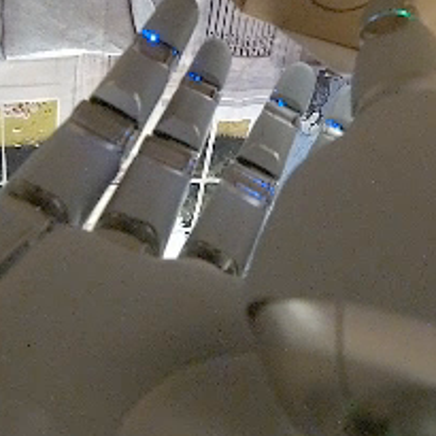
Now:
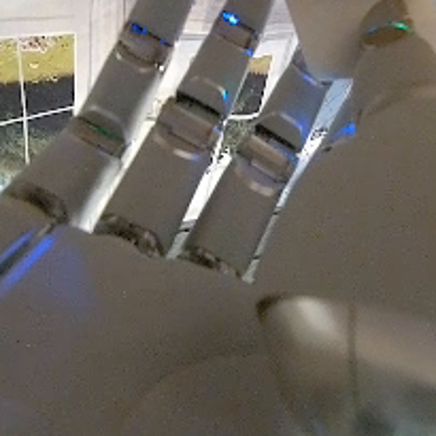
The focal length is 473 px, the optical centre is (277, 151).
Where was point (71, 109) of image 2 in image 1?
hidden
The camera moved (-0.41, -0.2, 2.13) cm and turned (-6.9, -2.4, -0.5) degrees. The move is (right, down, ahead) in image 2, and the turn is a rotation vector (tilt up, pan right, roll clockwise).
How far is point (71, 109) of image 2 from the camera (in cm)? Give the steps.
Match in image 1: hidden, so can't triangulate
Estimated depth ≈ 75.5 cm
